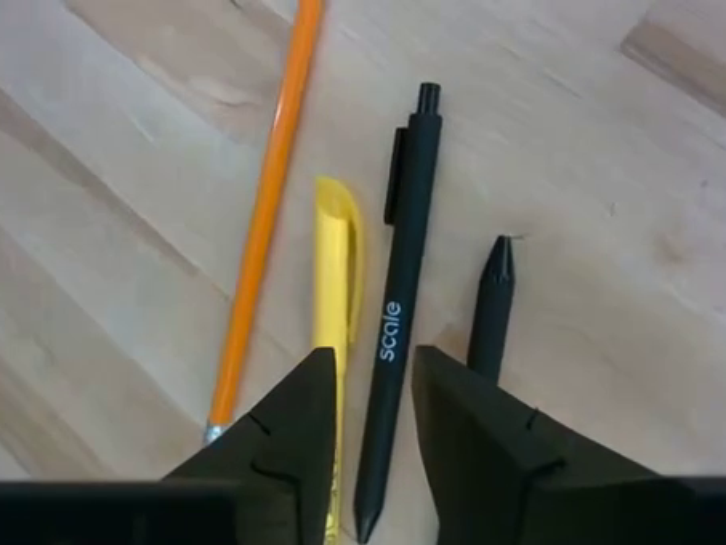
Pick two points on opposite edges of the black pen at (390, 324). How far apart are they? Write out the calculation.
Physical size ≈ 14.4 cm
Opposite edges: (359, 542), (425, 83)
Size in pixels = √((425 − 359)² + (542 − 83)²) = 464 px
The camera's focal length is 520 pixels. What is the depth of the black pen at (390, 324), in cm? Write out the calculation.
Depth = focal length × physical size ÷ size in pixels = 520 × 14.4 ÷ 464 = 16.1 cm
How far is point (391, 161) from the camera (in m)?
0.160
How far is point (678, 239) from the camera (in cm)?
13.7
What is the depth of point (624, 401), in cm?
14.3
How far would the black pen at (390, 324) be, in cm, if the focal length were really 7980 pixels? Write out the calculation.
Depth = focal length × physical size ÷ size in pixels = 7980 × 14.4 ÷ 464 = 247.7 cm
